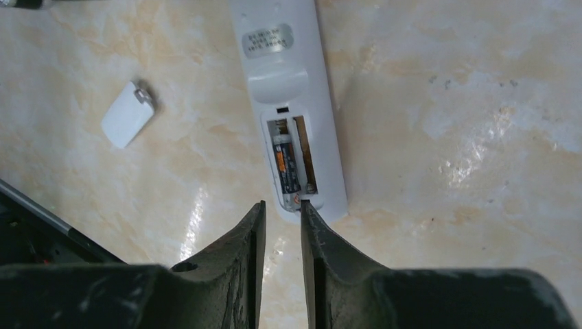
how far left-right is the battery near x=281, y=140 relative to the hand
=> Left 0.1cm.
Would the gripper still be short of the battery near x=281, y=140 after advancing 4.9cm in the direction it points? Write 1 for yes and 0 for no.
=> 0
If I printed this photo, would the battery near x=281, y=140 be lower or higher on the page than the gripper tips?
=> Higher.
